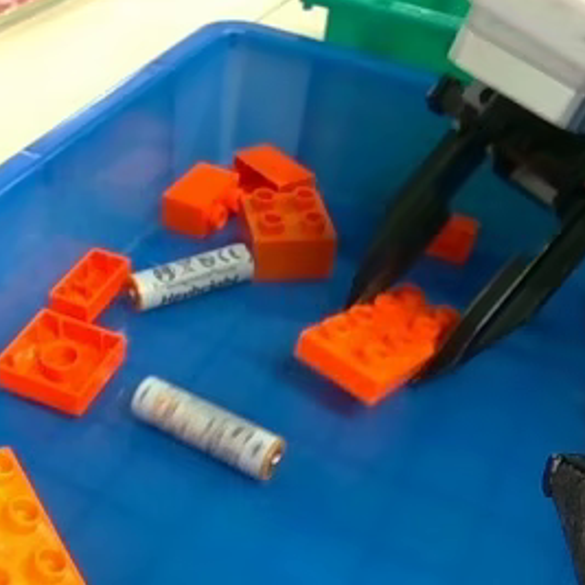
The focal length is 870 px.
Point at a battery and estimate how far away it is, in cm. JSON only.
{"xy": [167, 408], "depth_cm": 25.6}
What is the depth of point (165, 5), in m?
0.522
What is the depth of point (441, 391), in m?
0.282
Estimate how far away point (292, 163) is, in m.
0.355
